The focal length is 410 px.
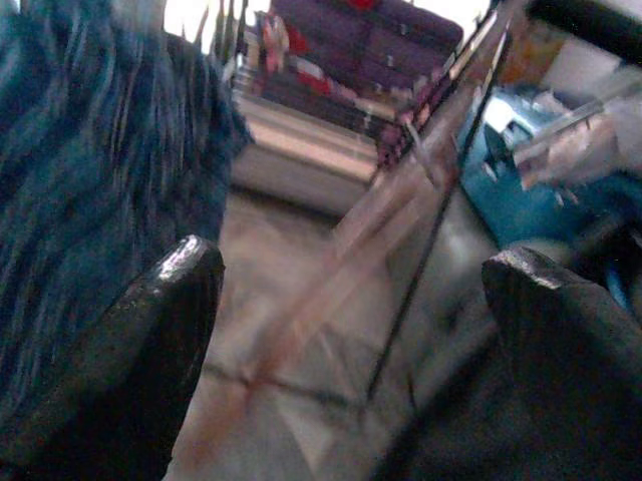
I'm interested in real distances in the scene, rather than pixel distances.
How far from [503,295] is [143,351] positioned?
75 millimetres

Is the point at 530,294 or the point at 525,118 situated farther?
the point at 525,118

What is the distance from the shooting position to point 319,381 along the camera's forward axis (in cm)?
96.8

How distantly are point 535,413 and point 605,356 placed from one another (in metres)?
0.02

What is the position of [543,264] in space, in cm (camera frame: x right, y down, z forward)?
(4.6, 0.5, 8.4)

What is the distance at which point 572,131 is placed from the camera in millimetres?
742

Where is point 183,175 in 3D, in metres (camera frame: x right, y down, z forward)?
(-0.085, -0.038, 0.248)

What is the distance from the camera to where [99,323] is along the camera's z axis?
0.07m

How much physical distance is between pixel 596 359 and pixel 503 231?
0.91m

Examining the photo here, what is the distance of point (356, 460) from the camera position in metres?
0.85

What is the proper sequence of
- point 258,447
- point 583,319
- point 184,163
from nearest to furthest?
point 583,319, point 184,163, point 258,447

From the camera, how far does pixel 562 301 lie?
0.233ft

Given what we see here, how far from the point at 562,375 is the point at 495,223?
935 millimetres

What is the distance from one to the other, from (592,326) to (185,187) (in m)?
0.23

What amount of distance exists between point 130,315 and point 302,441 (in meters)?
0.88

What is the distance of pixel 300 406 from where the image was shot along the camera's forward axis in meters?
0.90

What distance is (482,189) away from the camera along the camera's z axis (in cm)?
100.9

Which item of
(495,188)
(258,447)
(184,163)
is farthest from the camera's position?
(495,188)

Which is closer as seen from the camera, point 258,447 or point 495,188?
point 258,447

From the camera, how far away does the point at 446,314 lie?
89.0 centimetres

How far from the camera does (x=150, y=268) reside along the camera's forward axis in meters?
0.08

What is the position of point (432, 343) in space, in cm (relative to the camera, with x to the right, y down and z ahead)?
(25.8, 24.5, 93.9)
